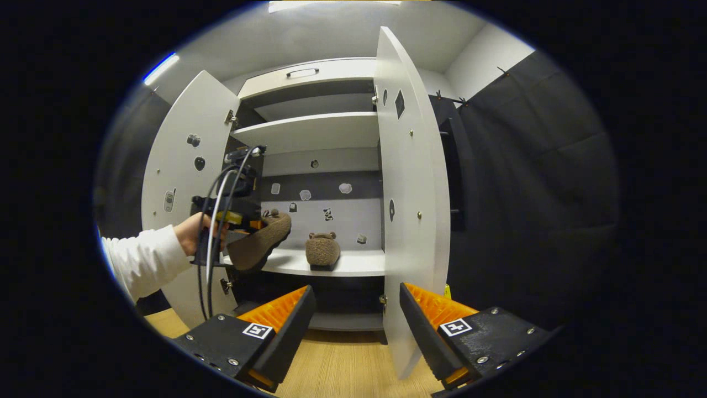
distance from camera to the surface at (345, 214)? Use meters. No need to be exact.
0.69
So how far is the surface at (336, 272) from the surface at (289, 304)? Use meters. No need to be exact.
0.30
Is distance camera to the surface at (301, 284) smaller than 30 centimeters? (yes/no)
no
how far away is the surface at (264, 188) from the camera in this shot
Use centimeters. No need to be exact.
70
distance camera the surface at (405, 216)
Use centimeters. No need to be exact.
22
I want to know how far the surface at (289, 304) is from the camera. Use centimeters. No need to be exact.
11
